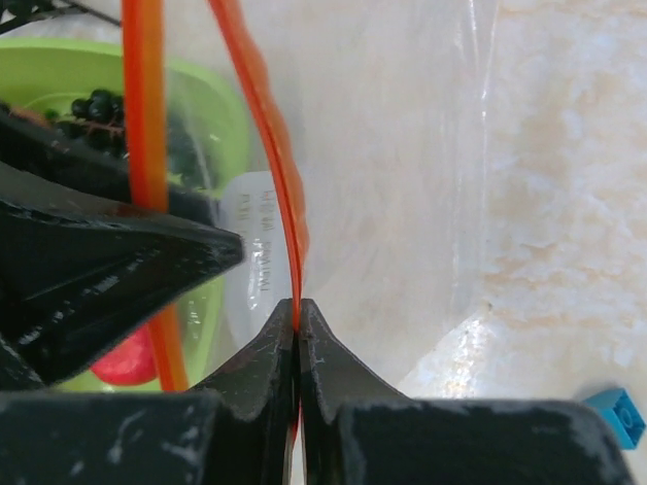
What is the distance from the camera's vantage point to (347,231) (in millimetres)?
383

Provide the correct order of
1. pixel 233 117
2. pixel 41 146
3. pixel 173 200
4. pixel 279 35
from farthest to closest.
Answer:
pixel 279 35 > pixel 233 117 > pixel 173 200 > pixel 41 146

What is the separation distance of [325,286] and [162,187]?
242mm

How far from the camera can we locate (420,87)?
0.388m

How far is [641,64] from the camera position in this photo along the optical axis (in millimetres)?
370

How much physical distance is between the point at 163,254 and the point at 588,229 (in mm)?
345

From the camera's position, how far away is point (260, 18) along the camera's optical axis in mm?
410

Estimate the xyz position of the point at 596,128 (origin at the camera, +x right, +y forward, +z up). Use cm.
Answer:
(22.3, 36.9, 9.3)

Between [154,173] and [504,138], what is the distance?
0.315 meters

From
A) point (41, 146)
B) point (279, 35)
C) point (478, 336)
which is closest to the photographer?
point (41, 146)

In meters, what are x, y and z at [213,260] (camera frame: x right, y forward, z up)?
(-0.038, 0.155, -0.006)

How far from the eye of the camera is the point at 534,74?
378 mm

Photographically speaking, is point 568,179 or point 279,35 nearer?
point 568,179

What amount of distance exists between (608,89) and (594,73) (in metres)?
0.017

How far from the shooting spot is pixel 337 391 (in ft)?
0.251

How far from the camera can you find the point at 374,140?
388mm

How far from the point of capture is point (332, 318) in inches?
14.87

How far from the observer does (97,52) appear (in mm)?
331

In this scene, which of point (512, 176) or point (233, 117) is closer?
point (233, 117)

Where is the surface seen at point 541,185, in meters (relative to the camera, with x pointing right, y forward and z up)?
(0.178, 0.369, 0.046)

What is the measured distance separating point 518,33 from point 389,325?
27.2 centimetres

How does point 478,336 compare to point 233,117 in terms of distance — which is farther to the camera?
point 478,336

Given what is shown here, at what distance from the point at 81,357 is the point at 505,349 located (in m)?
0.319
